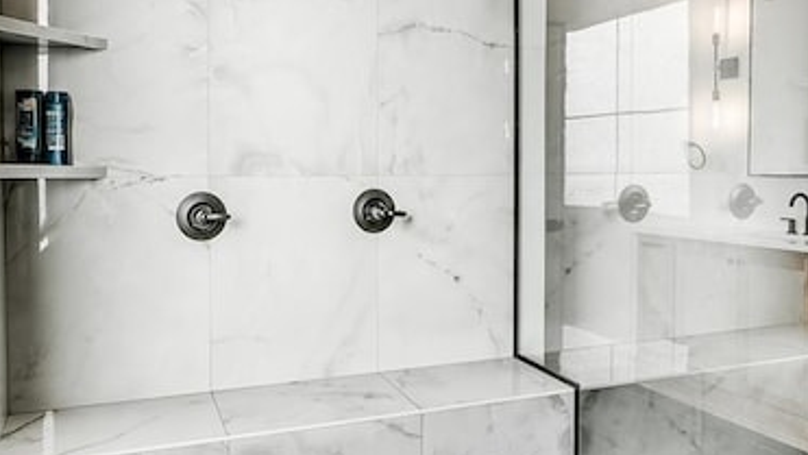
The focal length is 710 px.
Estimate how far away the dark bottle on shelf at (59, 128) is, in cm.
190.7
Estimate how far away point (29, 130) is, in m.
1.890
